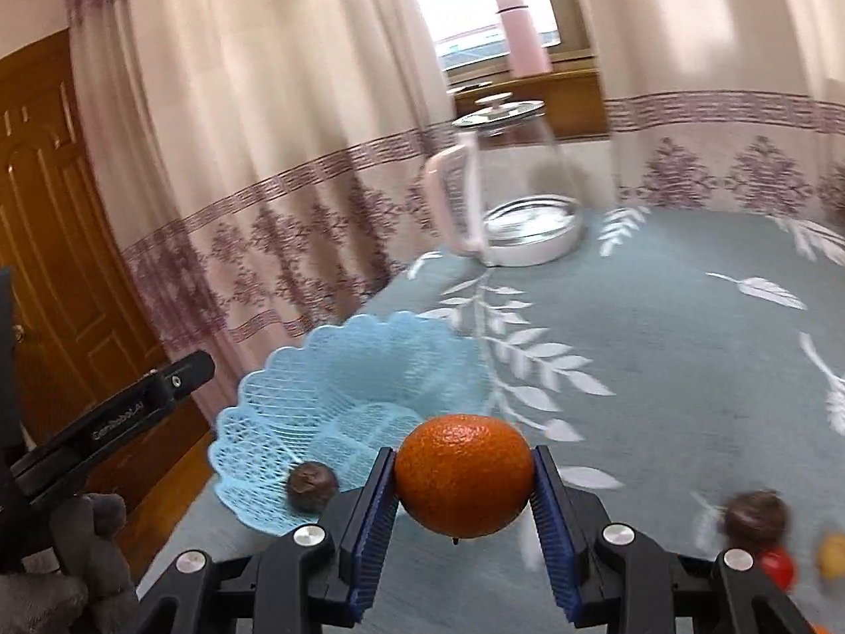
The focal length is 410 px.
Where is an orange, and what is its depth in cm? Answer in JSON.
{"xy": [461, 471], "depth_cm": 9.8}
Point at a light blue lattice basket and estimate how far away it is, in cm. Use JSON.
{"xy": [343, 396], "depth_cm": 35.5}
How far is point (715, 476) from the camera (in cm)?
21.4
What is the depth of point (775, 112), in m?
0.369
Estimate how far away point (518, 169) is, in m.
0.451
